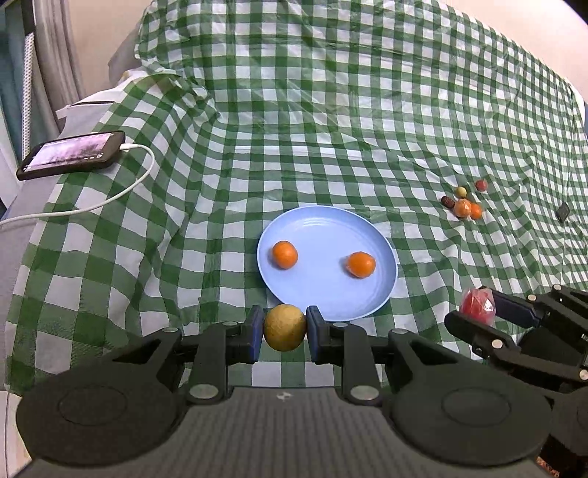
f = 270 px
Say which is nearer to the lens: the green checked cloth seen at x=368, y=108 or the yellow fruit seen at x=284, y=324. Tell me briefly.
That would be the yellow fruit.
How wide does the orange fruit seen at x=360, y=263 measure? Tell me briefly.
About 4.2 centimetres, judging by the image.
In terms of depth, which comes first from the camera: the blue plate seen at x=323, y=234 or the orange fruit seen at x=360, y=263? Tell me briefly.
Pretty sure it's the orange fruit.
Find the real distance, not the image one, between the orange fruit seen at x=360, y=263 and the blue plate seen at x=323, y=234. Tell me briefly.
About 8.3 centimetres.
